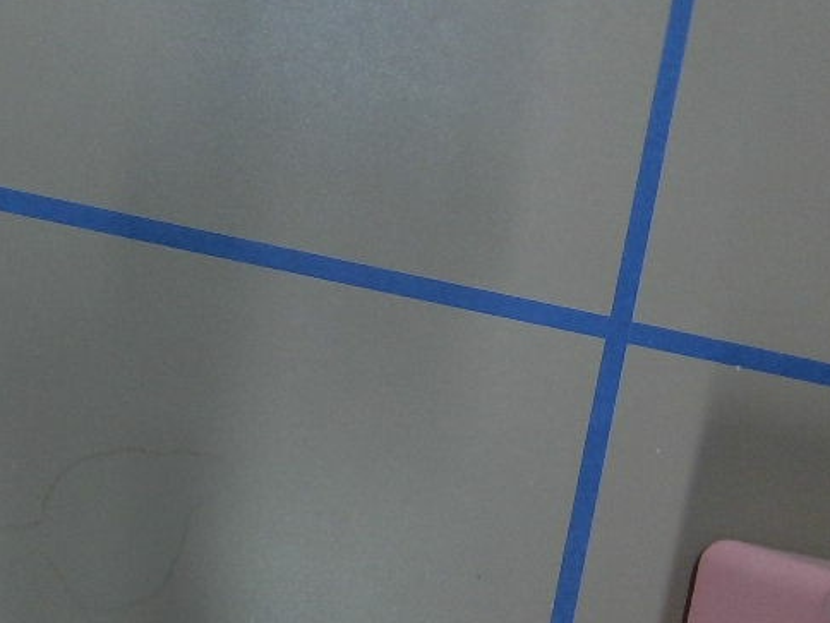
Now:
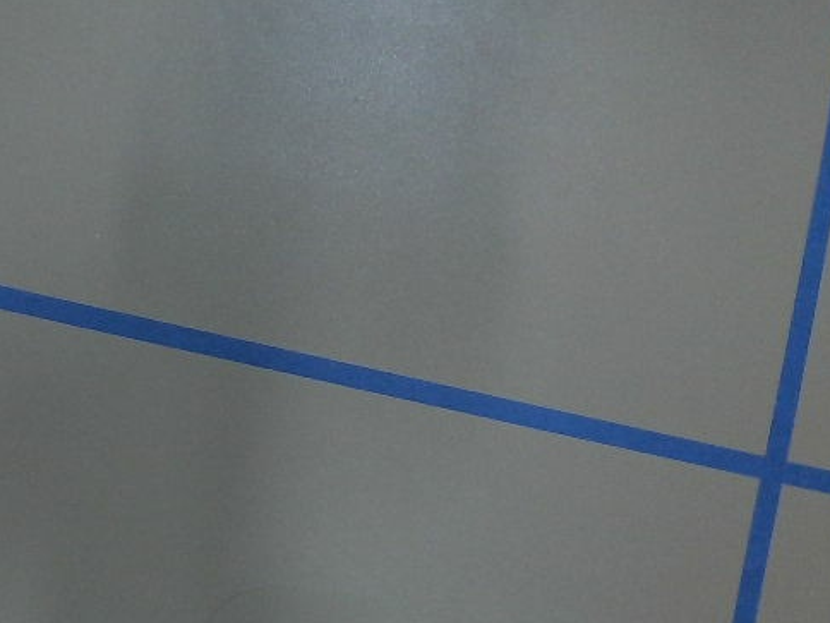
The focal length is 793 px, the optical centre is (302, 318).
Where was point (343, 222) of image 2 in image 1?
[187, 85]
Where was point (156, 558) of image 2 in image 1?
[0, 425]
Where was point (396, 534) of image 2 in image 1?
[243, 398]
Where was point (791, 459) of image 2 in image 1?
[636, 319]
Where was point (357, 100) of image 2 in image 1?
out of view
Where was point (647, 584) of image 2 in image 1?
[493, 443]
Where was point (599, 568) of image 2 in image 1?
[445, 429]
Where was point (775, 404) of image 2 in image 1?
[621, 264]
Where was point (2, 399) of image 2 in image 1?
out of view
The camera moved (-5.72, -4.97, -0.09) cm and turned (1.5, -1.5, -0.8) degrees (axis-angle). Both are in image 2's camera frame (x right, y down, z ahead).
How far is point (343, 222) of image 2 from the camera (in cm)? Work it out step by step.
Same point in image 1: (187, 85)
Lens distortion: small
Without the rotation = (187, 85) rotated by (-1.5, 1.5, 0.8) degrees = (212, 107)
Shift in x = 212 - 343 = -131 px
Pixels from centre = 212 - 302 = -90 px
Depth = (focal length · move right - pixels from centre · move ahead) / shift = (793 · (-5.72) - (-90) · (-0.09)) / (-131) = (-4535.96 - 8.1) / (-131) = -4544.06 / (-131) = 34.7 cm
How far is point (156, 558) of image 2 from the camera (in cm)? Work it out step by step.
Same point in image 1: (0, 425)
Lens distortion: small
Without the rotation = (0, 425) rotated by (-1.5, 1.5, 0.8) degrees = (21, 441)
Shift in x = 21 - 156 = -135 px
Pixels from centre = 21 - 302 = -281 px
Depth = (focal length · move right - pixels from centre · move ahead) / shift = (793 · (-5.72) - (-281) · (-0.09)) / (-135) = (-4535.96 - 25.29) / (-135) = -4561.25 / (-135) = 33.8 cm
